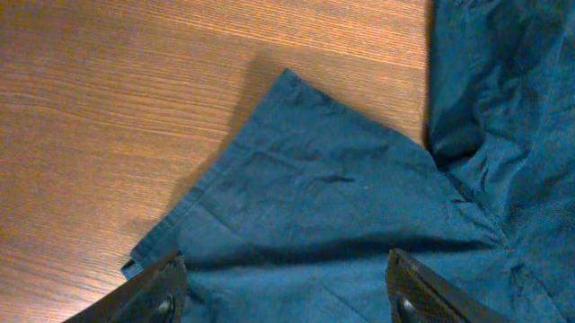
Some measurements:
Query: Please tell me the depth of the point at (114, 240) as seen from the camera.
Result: 10.7 in
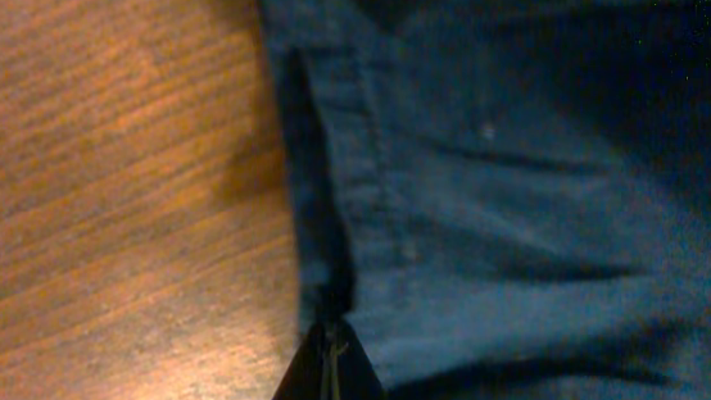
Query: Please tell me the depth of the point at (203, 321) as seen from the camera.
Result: 4.4 in
